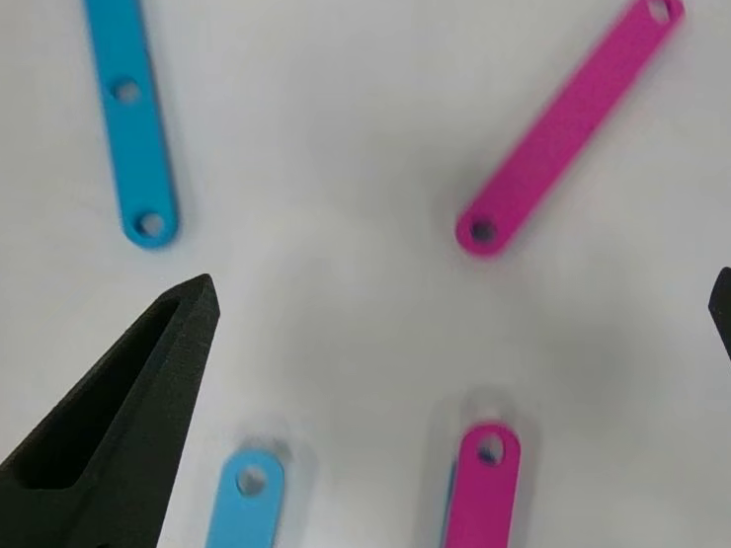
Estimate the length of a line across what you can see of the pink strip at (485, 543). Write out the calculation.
Physical size ~ 2.1 cm
Edges: (444, 538), (508, 547)
Apparent size = sqrt((508 - 444)**2 + (547 - 538)**2) = 65 px
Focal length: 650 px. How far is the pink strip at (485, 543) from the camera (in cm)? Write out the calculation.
Depth = focal length * physical size / apparent size = 650 * 2.1 / 65 = 21.0 cm
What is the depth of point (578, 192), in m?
0.239
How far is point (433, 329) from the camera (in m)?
0.227
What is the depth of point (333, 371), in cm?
22.3
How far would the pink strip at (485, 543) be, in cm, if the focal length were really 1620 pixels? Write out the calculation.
Depth = focal length * physical size / apparent size = 1620 * 2.1 / 65 = 52.3 cm
